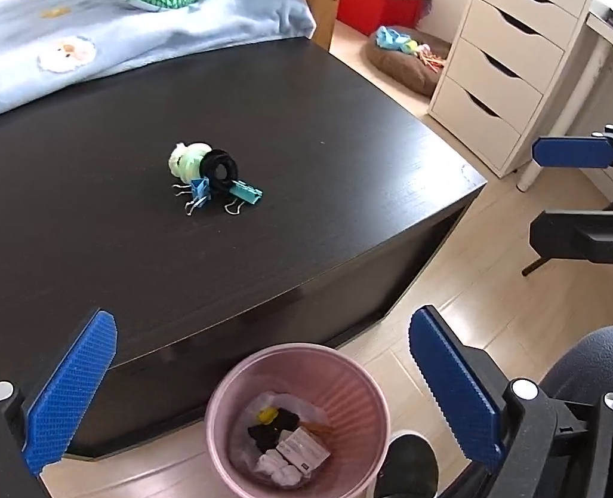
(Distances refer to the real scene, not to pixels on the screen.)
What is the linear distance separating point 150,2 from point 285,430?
69.0cm

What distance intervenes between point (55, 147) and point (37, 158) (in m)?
0.02

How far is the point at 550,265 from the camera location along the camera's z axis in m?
0.88

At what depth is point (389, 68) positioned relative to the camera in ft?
4.18

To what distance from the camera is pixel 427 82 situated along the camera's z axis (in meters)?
1.20

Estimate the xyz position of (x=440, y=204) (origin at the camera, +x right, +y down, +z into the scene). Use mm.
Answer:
(139, -43, 360)

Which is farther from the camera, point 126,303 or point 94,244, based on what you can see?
point 94,244

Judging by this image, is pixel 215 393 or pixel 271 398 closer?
pixel 215 393

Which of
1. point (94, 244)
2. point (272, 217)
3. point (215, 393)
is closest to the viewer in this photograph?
point (94, 244)

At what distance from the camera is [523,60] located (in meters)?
0.80

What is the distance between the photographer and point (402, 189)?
1.189 ft

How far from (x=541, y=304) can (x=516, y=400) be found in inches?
36.47

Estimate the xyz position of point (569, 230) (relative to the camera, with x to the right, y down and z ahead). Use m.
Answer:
(0.100, -0.004, 0.113)

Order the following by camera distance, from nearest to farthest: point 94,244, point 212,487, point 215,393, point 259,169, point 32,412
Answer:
point 32,412 → point 94,244 → point 259,169 → point 215,393 → point 212,487

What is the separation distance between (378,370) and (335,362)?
248 mm

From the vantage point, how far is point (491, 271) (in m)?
0.83

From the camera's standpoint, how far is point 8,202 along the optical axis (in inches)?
10.50

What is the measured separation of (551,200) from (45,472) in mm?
1527

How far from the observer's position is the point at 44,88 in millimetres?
354

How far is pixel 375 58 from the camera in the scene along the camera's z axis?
130.3 cm

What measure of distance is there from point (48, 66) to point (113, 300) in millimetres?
360

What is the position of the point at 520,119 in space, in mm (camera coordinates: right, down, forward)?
(642, -357, 902)

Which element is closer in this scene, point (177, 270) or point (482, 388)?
point (482, 388)
